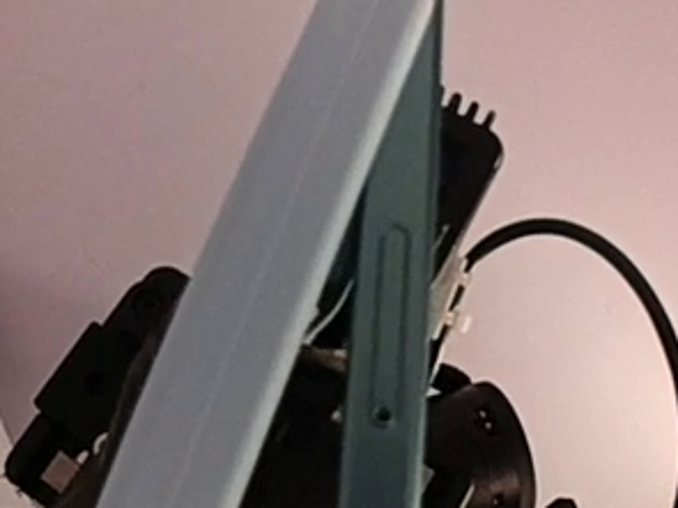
Looking at this photo, what's the depth of the spot at pixel (x=382, y=240) in millimeters? No need to be exact. Digits only.
75
How far does the camera sit from the spot at pixel (x=267, y=224) in millimeters? No need to be exact. Digits only.
72
Is the spot at pixel (x=458, y=168) more than 300 mm from where the picture was taken? Reply YES or NO.
NO
whats closer to the camera the spot at pixel (x=47, y=428) or the spot at pixel (x=256, y=120)
spot at pixel (x=47, y=428)
Tell me how far into the scene the spot at pixel (x=88, y=56) sits, measured from the camera. Use millimeters. No need to be exact. Digits only.
751
